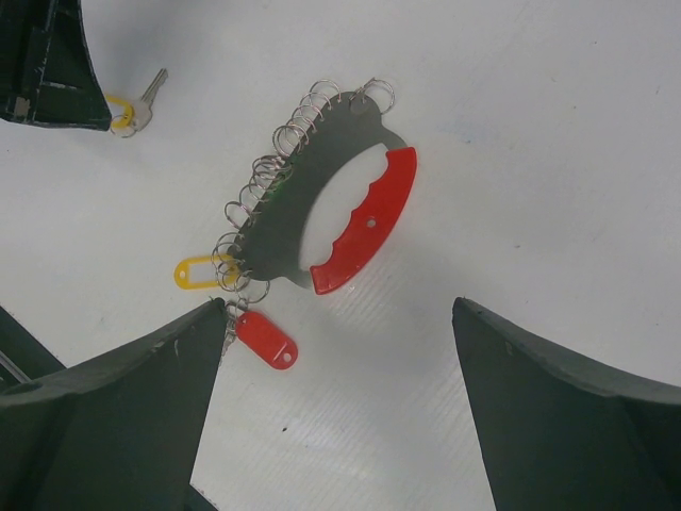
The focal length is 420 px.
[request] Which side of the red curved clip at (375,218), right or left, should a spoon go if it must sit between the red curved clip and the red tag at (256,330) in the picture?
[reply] left
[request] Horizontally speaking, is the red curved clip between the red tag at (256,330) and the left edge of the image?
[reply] no
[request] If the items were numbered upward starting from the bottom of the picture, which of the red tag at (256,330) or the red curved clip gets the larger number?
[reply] the red curved clip
